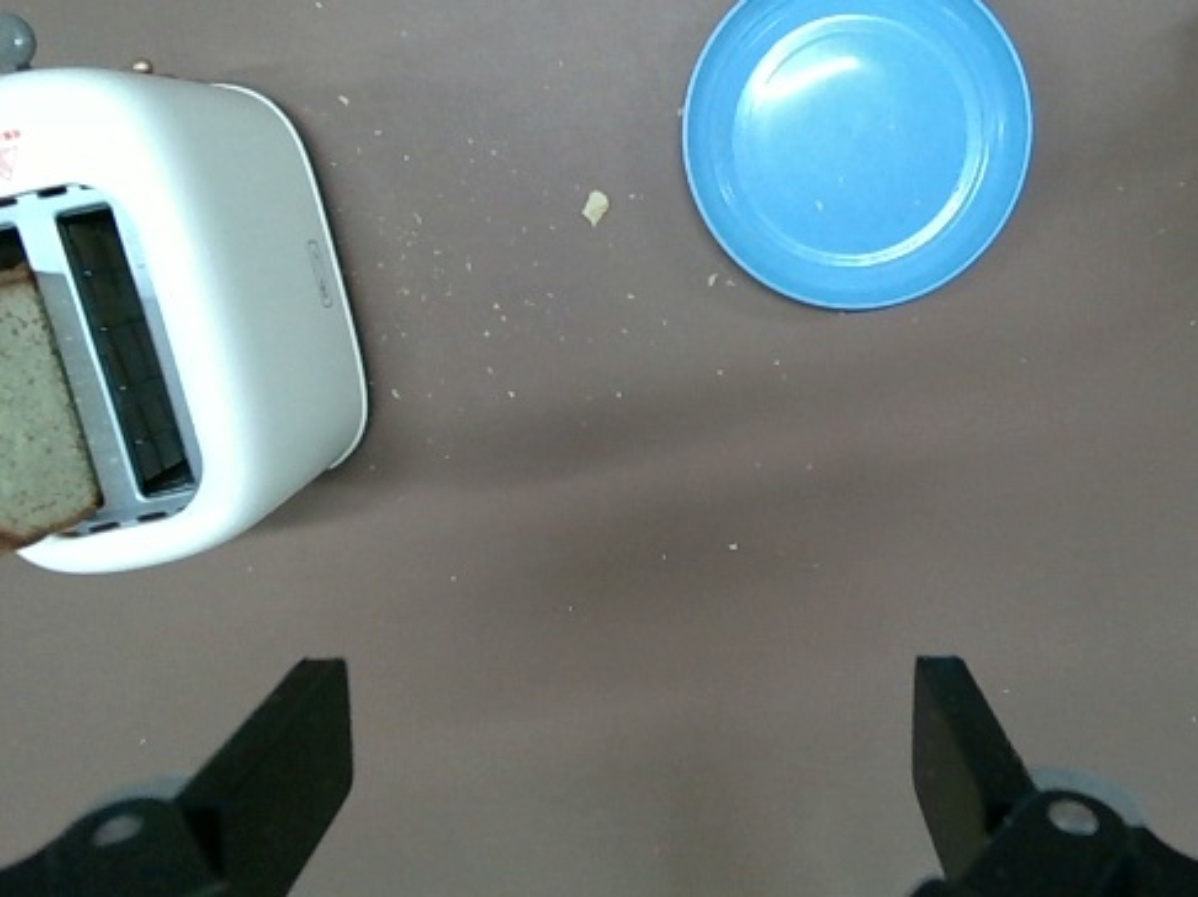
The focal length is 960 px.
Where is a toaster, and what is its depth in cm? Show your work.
Pixel: (154, 195)
Edge pixels: (62, 70), (199, 551)
Size in the image = √((199 − 62)² + (551 − 70)²) = 500 px
Actual size ≈ 21.4 cm
Distance = focal length × actual size / size in the image = 960 × 21.4 / 500 = 41.1 cm
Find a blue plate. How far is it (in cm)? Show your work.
Pixel: (861, 107)
Edge pixels: (684, 131), (1031, 131)
Size in the image = 1031 − 684 = 347 px
Actual size ≈ 19.8 cm
Distance = focal length × actual size / size in the image = 960 × 19.8 / 347 = 54.8 cm
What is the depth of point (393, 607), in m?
0.599
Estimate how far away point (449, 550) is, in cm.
59.4
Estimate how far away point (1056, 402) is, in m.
0.587
